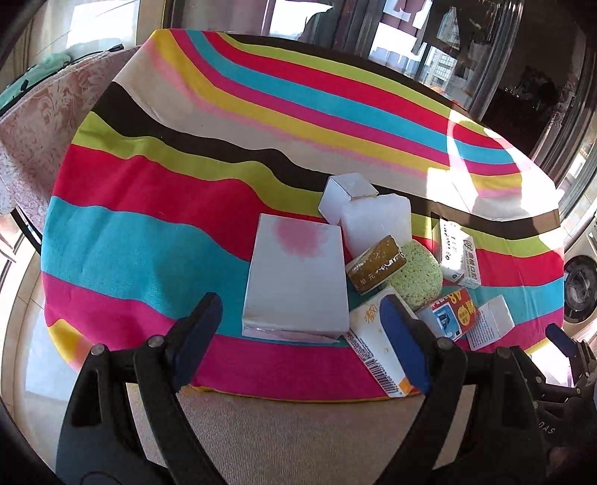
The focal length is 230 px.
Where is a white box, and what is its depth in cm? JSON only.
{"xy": [295, 299], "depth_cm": 13.6}
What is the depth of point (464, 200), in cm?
35.2
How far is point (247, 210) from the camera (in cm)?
19.5
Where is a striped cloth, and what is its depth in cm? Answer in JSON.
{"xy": [214, 130], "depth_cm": 25.6}
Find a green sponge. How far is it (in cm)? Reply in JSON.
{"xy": [417, 282], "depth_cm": 18.8}
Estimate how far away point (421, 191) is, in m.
0.33
